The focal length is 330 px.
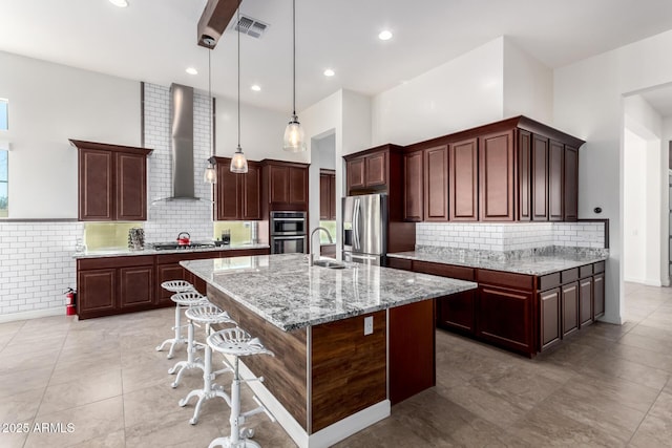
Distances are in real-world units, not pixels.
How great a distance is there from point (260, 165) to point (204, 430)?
484 centimetres

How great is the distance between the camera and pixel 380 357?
2.28 meters

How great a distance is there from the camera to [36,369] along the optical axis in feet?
10.2

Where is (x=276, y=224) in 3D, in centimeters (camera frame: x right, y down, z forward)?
(-111, 0, 620)

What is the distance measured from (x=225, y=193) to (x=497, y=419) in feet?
16.9

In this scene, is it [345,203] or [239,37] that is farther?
[345,203]

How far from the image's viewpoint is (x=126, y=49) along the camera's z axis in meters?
4.40

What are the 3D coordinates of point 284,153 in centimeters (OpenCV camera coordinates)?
(-109, -147, 695)

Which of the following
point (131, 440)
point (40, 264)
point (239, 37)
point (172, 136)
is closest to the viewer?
point (131, 440)

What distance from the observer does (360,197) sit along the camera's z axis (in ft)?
16.8

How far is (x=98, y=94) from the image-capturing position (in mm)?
5141

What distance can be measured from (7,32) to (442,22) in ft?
16.9

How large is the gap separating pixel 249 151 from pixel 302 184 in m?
1.24

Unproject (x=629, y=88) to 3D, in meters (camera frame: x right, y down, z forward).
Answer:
(3.62, -1.67, 4.11)

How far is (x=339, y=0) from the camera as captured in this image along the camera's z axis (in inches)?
133

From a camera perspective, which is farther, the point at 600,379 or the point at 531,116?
the point at 531,116

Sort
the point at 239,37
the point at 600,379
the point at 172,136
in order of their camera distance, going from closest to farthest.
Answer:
1. the point at 600,379
2. the point at 239,37
3. the point at 172,136

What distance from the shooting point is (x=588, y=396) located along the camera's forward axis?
103 inches

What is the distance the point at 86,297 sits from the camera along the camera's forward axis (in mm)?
4617

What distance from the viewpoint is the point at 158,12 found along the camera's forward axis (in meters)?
3.56

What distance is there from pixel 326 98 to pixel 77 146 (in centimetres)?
396

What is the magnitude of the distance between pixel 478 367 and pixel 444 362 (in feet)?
0.98
